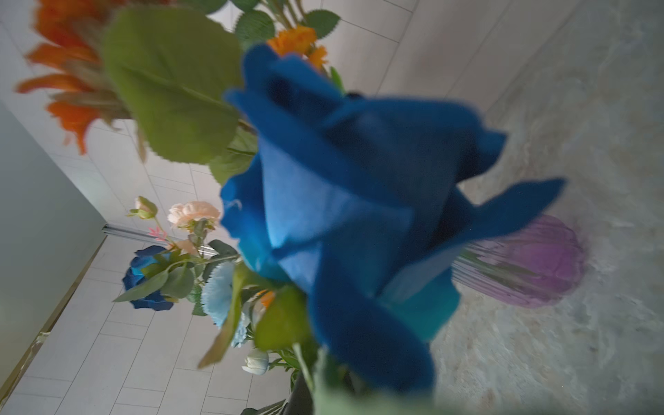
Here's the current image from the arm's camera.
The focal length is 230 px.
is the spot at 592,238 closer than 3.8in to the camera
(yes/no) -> No.
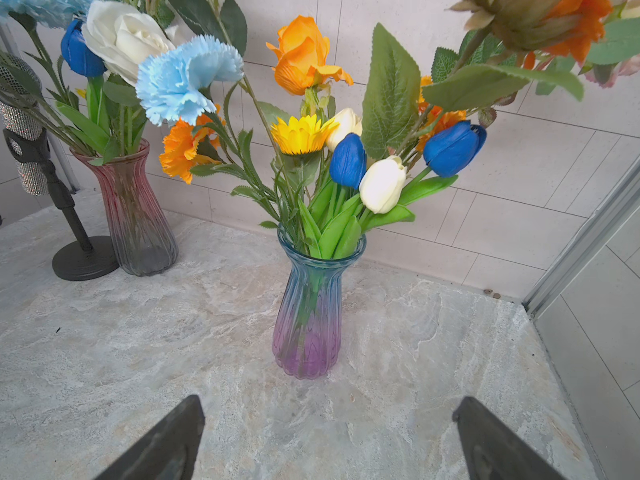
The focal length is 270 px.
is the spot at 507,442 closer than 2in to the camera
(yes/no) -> No.
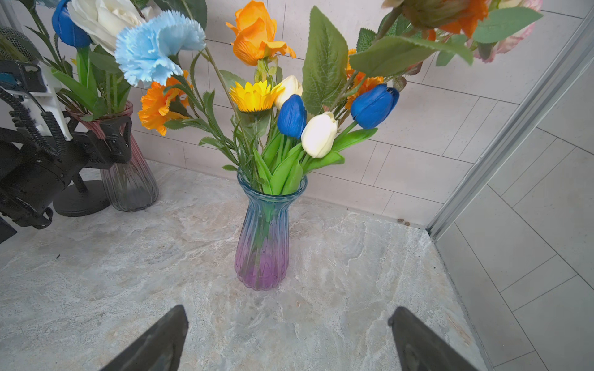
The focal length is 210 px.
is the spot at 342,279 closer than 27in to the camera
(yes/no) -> Yes.
